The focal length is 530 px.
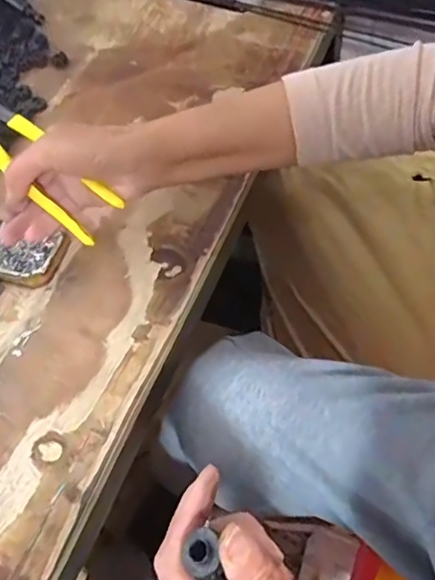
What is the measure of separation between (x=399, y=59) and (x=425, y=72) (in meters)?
0.019

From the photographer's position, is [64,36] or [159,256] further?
[64,36]

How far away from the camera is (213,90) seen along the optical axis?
540 millimetres

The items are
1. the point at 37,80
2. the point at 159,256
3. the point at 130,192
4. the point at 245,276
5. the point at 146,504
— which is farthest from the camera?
the point at 245,276

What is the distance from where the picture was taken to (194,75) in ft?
1.799

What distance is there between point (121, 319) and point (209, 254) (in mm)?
90

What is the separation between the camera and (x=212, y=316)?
1204mm

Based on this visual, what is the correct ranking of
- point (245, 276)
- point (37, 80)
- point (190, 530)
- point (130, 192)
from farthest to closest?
point (245, 276)
point (37, 80)
point (130, 192)
point (190, 530)

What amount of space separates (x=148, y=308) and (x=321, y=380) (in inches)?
6.15

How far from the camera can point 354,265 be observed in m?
0.816

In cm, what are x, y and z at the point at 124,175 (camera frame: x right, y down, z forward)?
(-6.7, -8.3, 38.0)

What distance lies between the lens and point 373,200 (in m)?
0.780

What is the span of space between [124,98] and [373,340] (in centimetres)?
53.3

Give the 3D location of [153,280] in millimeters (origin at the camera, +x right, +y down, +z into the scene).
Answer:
(-53, -8, 440)

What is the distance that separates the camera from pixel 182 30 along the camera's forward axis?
1.914 feet

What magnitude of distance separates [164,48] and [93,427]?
0.413 metres

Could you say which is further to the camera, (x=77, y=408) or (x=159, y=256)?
(x=159, y=256)

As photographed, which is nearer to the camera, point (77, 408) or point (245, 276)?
point (77, 408)

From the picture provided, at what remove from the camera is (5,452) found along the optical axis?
38.4 cm

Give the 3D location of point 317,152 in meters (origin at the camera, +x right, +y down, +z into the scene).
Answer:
(0.073, -0.101, 0.386)

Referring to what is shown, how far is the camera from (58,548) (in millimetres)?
347

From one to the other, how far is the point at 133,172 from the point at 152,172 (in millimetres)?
14

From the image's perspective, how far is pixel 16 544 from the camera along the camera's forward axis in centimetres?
35.3
